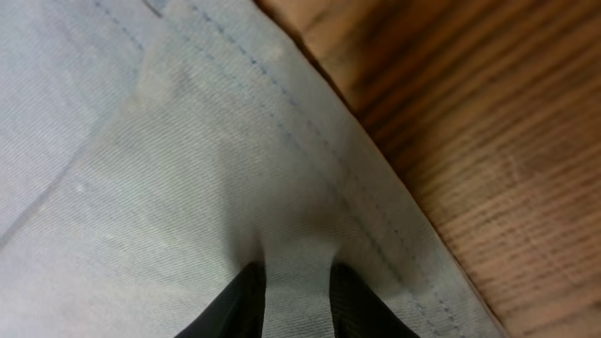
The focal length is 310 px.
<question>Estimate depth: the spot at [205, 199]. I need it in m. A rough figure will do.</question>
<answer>0.09m.</answer>
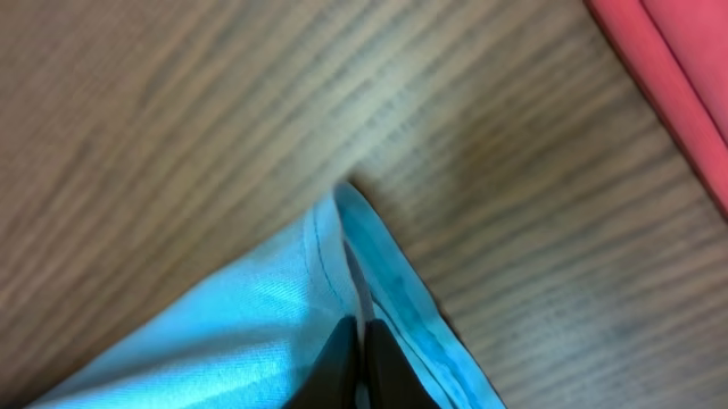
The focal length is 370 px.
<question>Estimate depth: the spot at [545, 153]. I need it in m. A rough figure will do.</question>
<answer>0.13m.</answer>
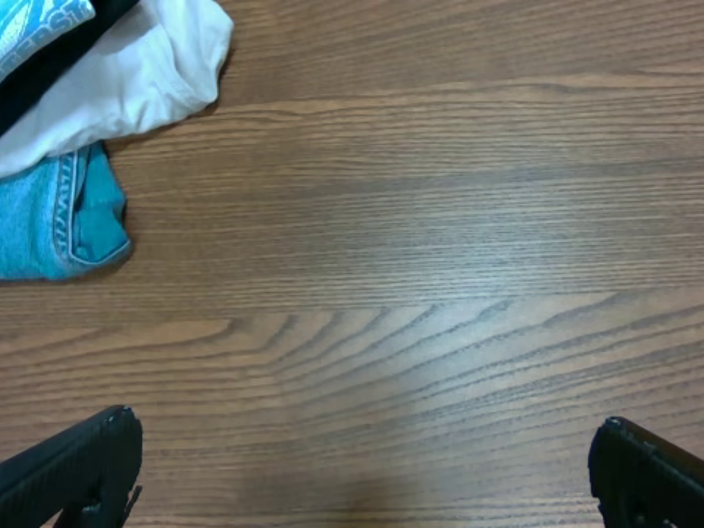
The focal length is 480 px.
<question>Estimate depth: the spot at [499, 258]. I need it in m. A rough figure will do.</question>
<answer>0.31m.</answer>
